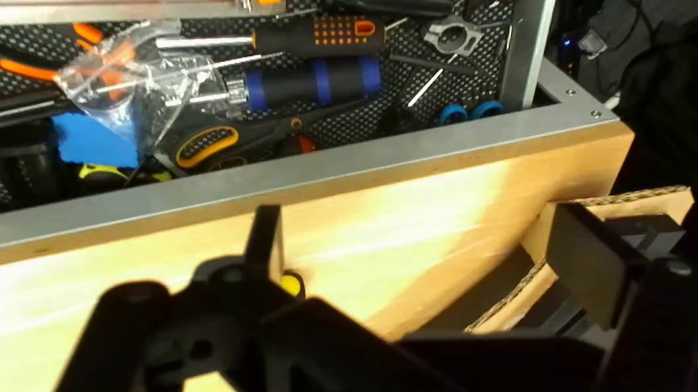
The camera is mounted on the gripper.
depth from camera for the spot at pixel (494,297)
(Unit: cm)
I'd say 58.9 cm.
How far into the scene is the spot at pixel (404,119), counting from the camera (cm)?
About 52.6 cm from the camera.
In this picture, how far from the camera is the spot at pixel (363,229) (cm)?
46.5 cm.
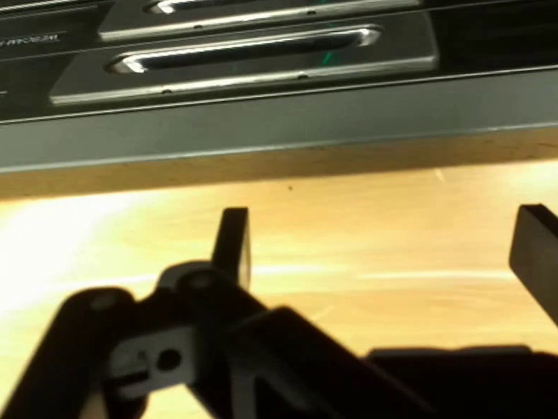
depth from camera for the spot at pixel (481,221)
(Unit: cm)
I'd say 21.4 cm.
How far into the scene is the spot at pixel (83,33), counting from the camera (cm)?
About 31.2 cm from the camera.
In this picture, how far from the camera is the spot at pixel (383,413) (cm)?
7.2 cm.
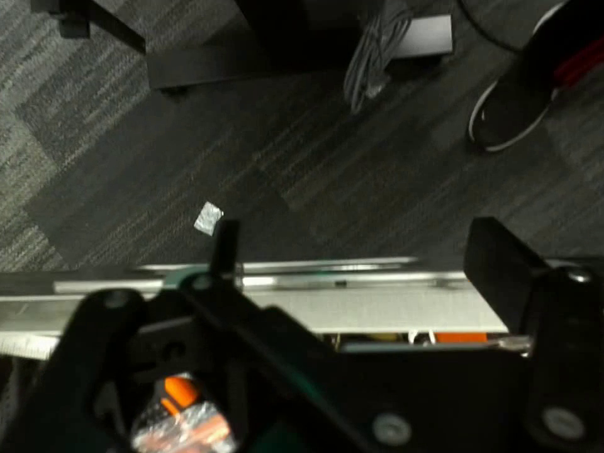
depth from camera for the spot at pixel (500,420)
(Unit: cm)
I'd say 7.6 cm.
How far into the scene is the spot at pixel (557,359), counting from the camera (cm)?
About 8.1 cm from the camera.
In this picture, how far from the camera is the spot at pixel (100,333) (cm)?
9.3 cm.
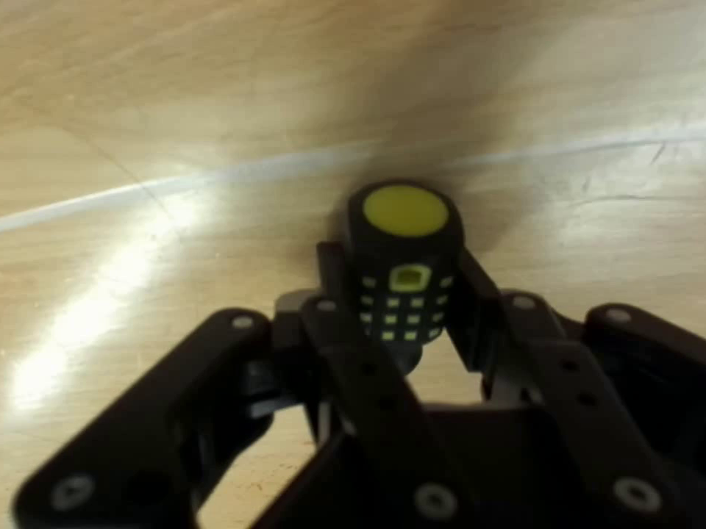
depth from camera for the spot at pixel (192,43)
(Unit: cm)
I'd say 13.2 cm.
How far into the scene is the spot at pixel (171,99), counting from the camera (cm)?
About 14.1 cm from the camera.
In this picture, how far from the camera is the spot at pixel (640,130) (cm)?
14.6 cm.
